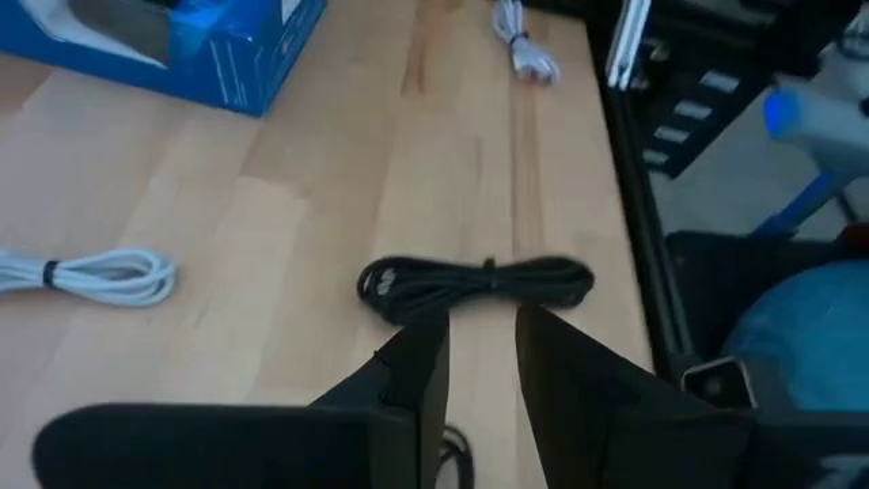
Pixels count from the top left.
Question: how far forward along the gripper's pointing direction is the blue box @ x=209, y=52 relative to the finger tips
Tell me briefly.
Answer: It's 8.5 inches.

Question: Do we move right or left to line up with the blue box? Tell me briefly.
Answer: Left, that's it.

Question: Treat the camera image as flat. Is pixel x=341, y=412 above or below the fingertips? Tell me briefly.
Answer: Pixel x=341, y=412 appears below the fingertips in the camera image.

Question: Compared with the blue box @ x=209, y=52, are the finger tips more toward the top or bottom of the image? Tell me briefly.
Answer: The finger tips are closer to the bottom edge than the blue box @ x=209, y=52.

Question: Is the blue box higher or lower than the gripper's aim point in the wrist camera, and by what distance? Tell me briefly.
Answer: It's 3.1 inches up.

